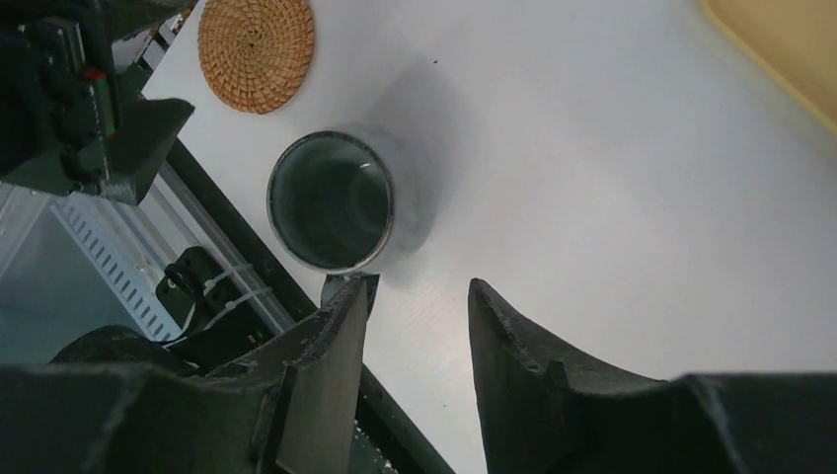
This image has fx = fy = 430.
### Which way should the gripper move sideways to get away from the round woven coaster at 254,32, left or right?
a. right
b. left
a

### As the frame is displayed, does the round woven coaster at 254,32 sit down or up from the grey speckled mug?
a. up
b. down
a

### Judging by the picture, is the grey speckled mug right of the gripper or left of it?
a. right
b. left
b

